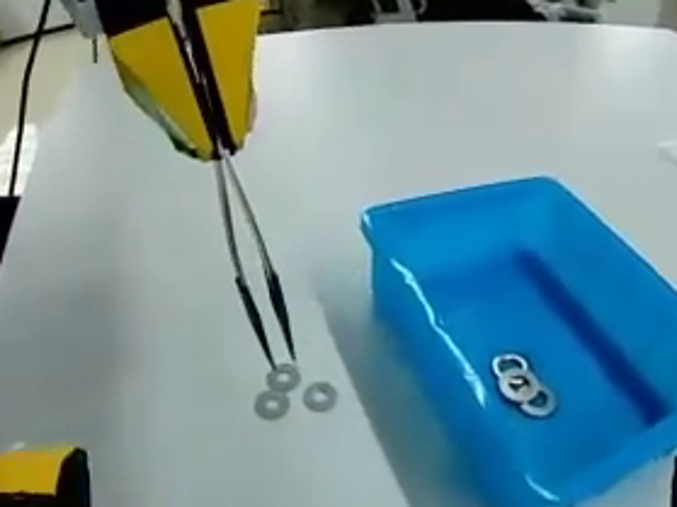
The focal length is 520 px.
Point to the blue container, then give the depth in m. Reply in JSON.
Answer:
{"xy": [627, 292], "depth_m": 0.230}

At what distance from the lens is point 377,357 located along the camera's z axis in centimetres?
24.9

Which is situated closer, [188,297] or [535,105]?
[188,297]

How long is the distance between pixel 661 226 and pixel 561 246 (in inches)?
5.00

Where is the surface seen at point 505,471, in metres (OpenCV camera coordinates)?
(0.056, 0.076, 0.158)

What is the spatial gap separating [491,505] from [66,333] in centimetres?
23.3

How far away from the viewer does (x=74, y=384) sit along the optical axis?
0.762 ft

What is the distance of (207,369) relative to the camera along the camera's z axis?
243 mm

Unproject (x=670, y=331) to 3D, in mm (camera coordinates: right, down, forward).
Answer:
(155, 39, 204)

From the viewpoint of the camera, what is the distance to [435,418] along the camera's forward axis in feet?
0.72

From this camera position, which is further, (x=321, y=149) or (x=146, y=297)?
(x=321, y=149)

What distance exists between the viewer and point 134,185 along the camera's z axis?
375 mm

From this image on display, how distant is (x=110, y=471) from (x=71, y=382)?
0.06 meters

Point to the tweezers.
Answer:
[251, 277]

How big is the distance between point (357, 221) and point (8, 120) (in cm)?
276.6

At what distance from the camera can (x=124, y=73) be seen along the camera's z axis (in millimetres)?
141

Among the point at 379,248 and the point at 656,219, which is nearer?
the point at 379,248

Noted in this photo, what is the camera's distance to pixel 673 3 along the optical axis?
2278 mm

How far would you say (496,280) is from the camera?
287mm
